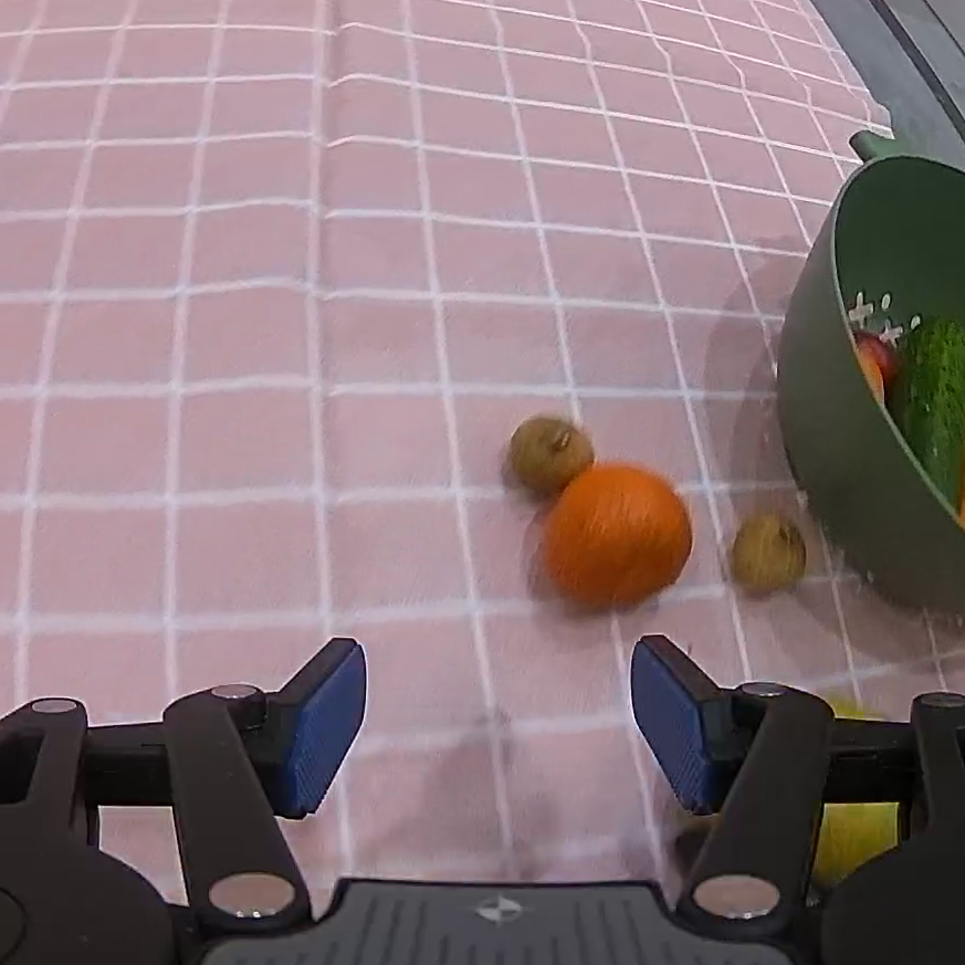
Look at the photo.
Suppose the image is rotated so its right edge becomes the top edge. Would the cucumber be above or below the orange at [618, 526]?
Above
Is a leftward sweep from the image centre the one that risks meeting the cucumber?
No
